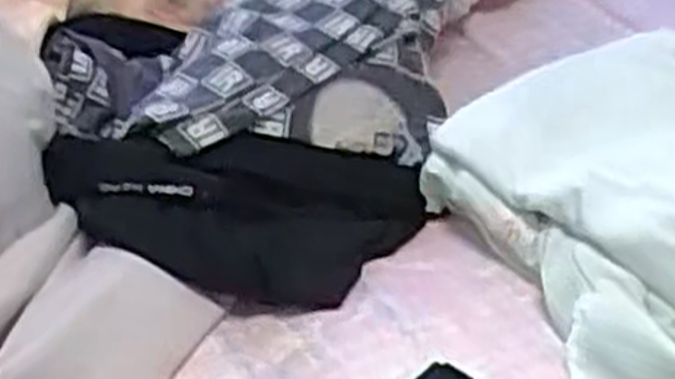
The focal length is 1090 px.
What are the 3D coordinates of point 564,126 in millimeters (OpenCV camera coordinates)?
(158, -44, 756)

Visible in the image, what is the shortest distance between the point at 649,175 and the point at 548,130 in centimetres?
8.5

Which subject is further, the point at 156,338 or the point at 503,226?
the point at 503,226

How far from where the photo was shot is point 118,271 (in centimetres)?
66.8

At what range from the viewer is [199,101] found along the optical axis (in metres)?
0.721

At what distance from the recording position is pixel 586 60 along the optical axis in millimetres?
800

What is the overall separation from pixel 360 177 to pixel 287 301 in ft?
0.359

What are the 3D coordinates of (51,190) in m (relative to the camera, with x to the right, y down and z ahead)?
(-0.176, 0.000, 0.680)

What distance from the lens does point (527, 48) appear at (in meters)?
0.950

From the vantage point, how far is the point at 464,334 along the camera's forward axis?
2.210ft

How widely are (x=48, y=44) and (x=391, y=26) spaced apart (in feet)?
0.793

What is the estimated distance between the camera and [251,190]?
0.710 meters

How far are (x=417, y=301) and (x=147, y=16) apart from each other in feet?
1.067

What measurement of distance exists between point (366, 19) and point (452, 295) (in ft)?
0.729

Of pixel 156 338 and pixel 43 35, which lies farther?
pixel 43 35

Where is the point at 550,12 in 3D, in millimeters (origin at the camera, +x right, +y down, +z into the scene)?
(189, -157, 968)

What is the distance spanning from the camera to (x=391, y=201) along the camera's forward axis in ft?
2.458

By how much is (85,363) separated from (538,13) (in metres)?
0.529

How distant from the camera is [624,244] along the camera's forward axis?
0.674 metres

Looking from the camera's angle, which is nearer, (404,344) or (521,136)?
(404,344)

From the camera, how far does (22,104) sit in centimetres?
68.0
